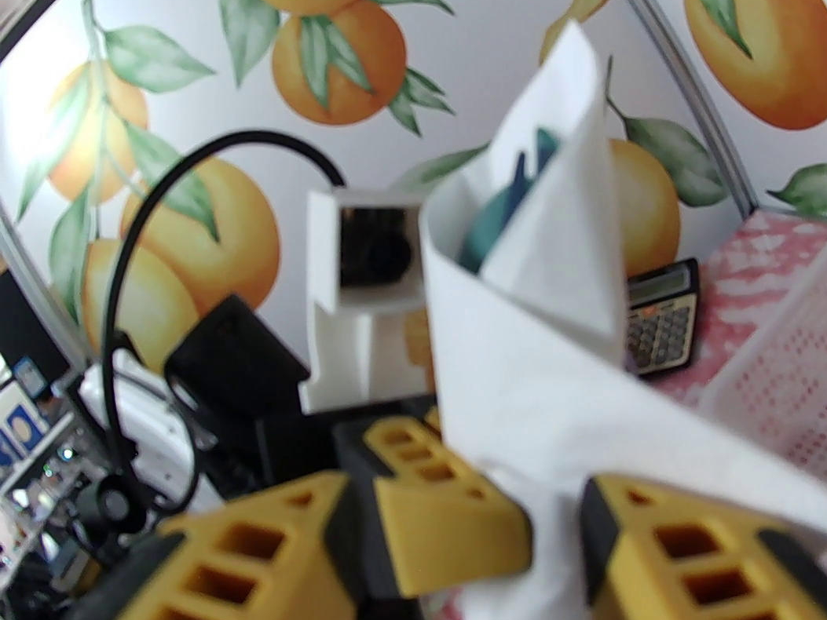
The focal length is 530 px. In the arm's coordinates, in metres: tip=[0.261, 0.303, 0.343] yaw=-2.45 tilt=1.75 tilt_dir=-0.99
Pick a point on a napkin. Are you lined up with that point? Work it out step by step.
Napkin: pixel (543, 409)
Where the gripper would land if lowered vertically: (550, 574)
Gap right in the image ≈ 0.017 m
Gap up in the image ≈ 0.012 m
Image right, in the arm's axes = (cos(yaw), sin(yaw)) = (cos(-2.45), sin(-2.45)) = (-0.770, -0.638)
Image up, in the arm's axes = (-sin(yaw), cos(yaw)) = (0.638, -0.770)
Move = gap right × image right + gap up × image up = 0.017 × (-0.770, -0.638) + 0.012 × (0.638, -0.770) = (-0.005, -0.020) m
Target = tip + move = (0.261, 0.303) + (-0.005, -0.020) = (0.256, 0.283) m
Length of the move = √((-0.005)² + (-0.020)²) = 0.021 m
Lined up (within 0.02 m)? 0.021 ≥ 0.02, so no
